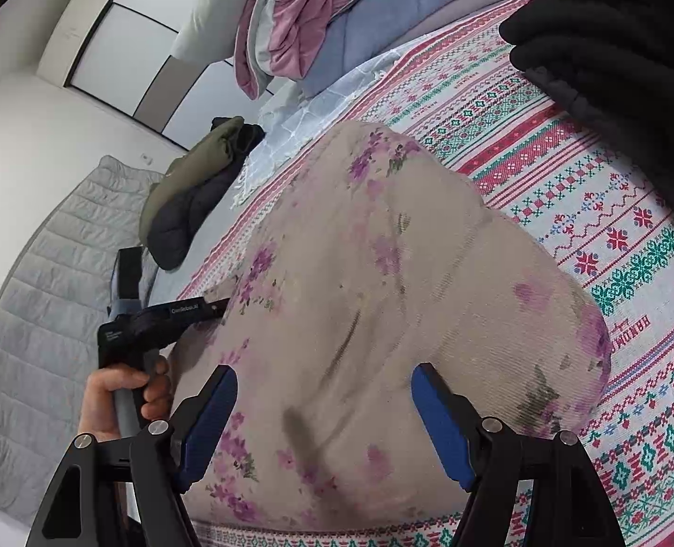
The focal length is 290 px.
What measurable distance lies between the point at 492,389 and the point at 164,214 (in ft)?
3.047

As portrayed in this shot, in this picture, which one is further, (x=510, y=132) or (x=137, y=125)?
(x=137, y=125)

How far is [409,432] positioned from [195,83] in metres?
2.144

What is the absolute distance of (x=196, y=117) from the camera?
1.645 m

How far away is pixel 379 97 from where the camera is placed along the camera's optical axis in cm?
38.6

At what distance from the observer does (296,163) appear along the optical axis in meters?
0.468

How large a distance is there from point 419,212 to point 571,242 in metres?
0.100

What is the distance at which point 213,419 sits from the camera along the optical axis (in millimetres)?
80

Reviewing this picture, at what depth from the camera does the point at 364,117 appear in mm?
388

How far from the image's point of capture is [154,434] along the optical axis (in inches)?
2.29

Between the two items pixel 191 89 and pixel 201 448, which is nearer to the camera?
pixel 201 448

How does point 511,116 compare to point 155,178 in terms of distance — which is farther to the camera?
point 155,178

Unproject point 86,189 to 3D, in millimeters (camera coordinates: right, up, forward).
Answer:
(-1173, 423, 939)

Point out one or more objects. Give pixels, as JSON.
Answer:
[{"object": "quilted grey headboard", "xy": [42, 290]}]

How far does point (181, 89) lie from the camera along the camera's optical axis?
4.804 ft

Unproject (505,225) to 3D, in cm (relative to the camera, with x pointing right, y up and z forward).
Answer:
(7.1, 2.1, 10.6)

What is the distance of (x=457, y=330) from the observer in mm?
102

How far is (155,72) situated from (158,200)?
4.553ft
